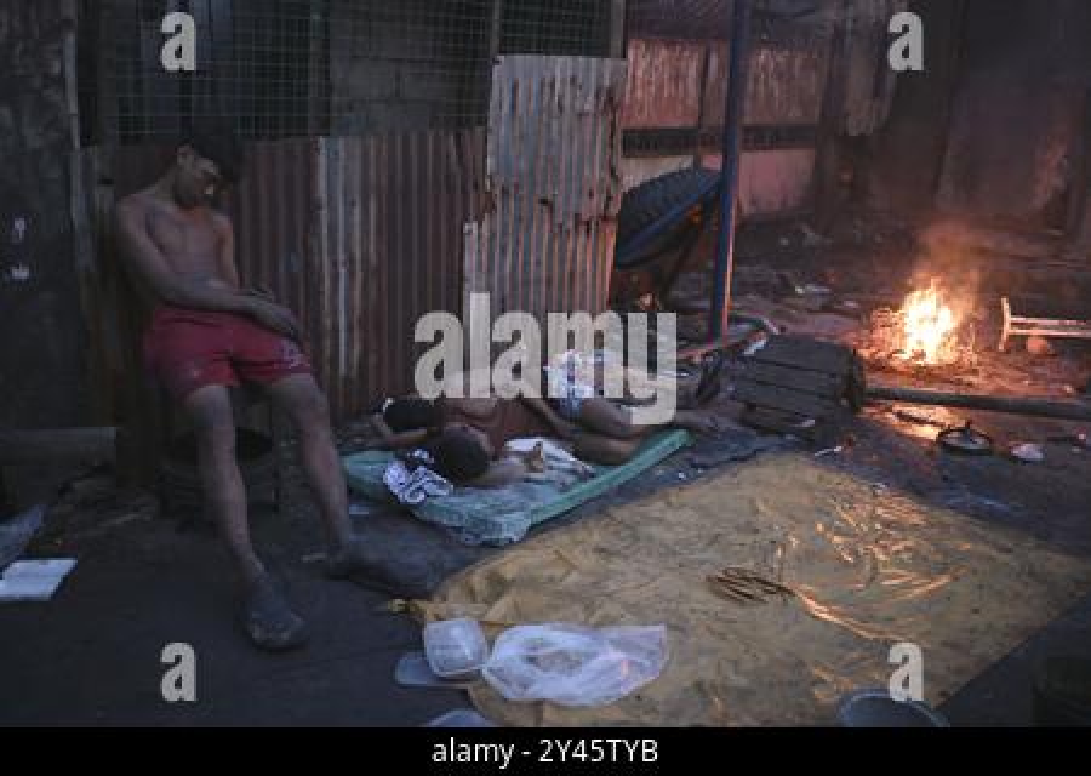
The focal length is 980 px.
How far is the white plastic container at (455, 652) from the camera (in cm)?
436.3
